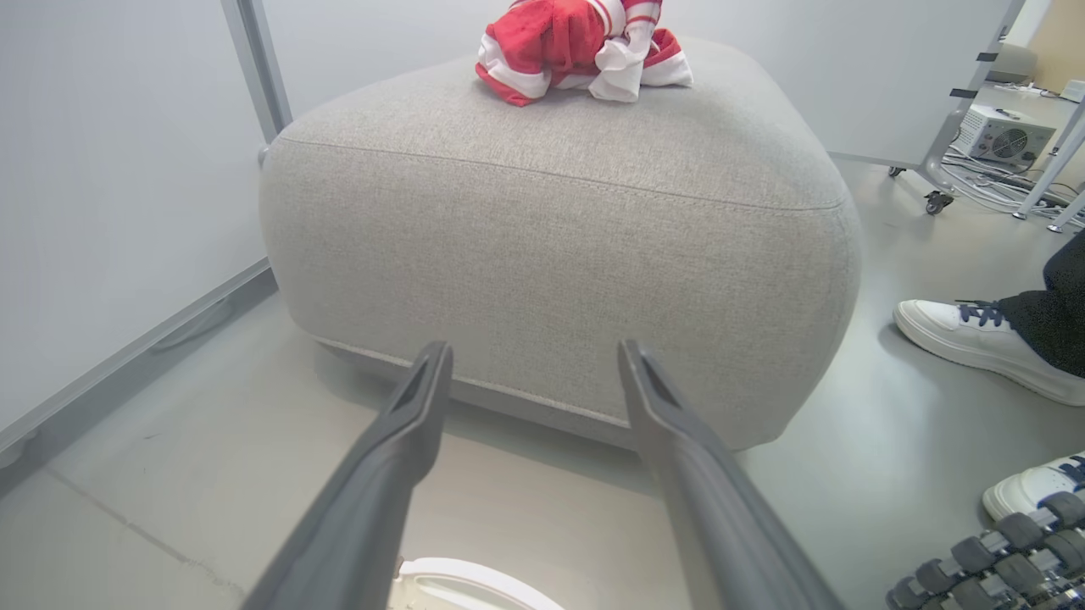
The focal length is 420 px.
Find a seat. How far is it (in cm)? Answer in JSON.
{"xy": [559, 229], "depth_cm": 29.3}
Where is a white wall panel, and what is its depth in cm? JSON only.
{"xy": [111, 170], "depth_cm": 44.0}
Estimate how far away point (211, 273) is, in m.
0.589
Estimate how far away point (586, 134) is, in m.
0.309
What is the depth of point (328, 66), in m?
0.700
